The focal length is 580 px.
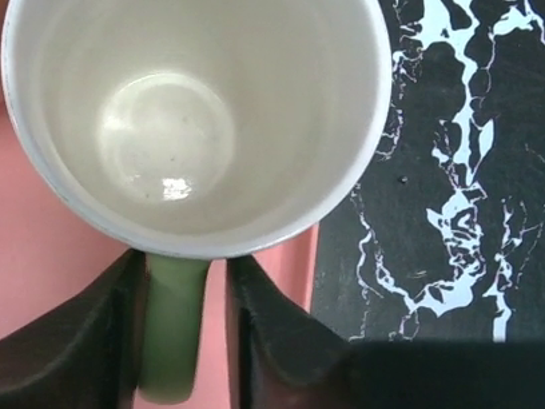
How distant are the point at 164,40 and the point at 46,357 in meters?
0.092

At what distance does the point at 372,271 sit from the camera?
23.6 centimetres

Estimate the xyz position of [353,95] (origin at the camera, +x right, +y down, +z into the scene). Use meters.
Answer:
(0.016, -0.021, 0.116)

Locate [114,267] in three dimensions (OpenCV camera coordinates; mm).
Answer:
(-34, 14, 123)

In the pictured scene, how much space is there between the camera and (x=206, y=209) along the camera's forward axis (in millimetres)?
148

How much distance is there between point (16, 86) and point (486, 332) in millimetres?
213

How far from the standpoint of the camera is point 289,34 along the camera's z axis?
13.0 cm

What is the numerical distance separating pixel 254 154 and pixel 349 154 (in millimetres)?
43

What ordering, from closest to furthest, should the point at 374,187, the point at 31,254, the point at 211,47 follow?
the point at 211,47 → the point at 31,254 → the point at 374,187

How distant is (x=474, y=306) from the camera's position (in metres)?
0.247

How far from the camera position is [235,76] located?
151 mm

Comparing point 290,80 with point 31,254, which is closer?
point 290,80

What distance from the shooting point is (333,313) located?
0.231 metres

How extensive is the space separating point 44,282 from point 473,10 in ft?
0.686

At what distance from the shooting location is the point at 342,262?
0.765 feet

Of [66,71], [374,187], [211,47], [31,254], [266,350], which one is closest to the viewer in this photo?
[266,350]

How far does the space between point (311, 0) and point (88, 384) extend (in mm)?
85

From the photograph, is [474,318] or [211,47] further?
[474,318]

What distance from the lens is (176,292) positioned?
12.7 centimetres

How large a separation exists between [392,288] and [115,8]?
15.9cm

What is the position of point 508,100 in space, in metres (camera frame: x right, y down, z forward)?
(0.100, -0.044, 0.258)

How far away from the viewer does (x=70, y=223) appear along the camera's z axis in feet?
0.668

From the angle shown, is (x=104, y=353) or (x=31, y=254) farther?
(x=31, y=254)
